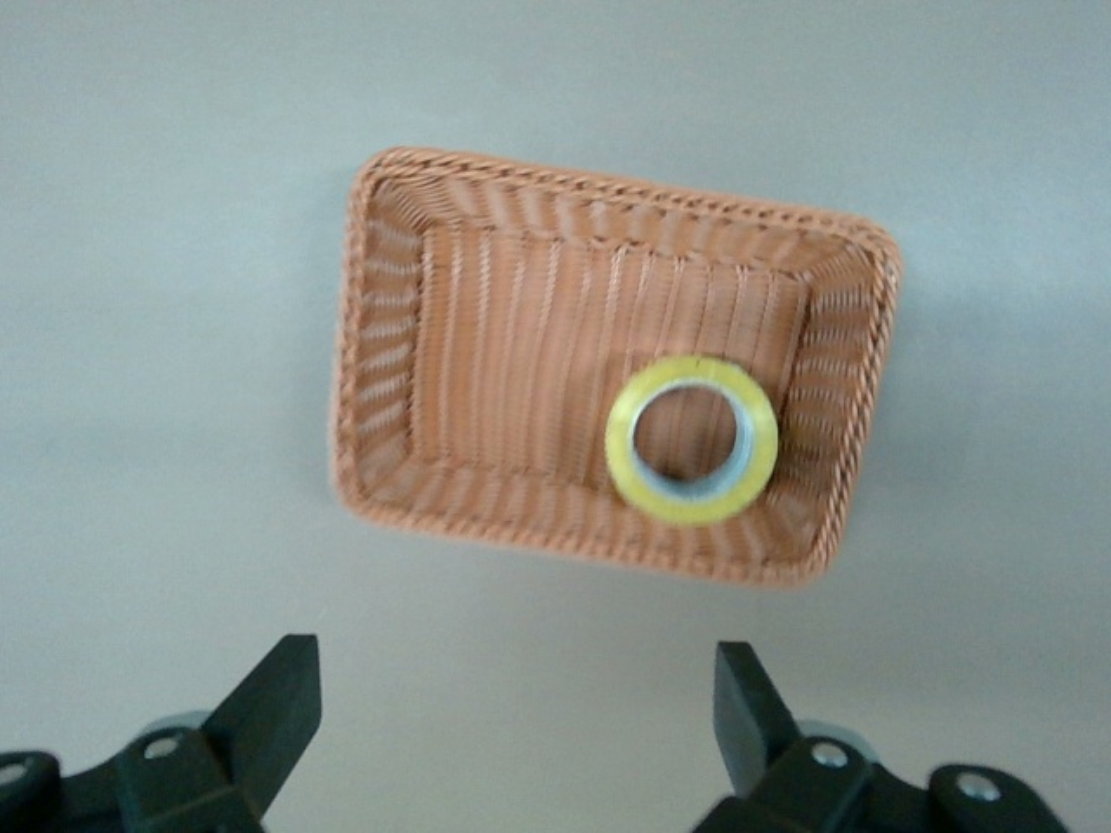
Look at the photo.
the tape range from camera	45.2 centimeters.
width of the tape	11.3 centimeters.
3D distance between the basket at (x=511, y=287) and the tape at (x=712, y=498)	20.4 centimeters.
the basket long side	34.6 centimeters.
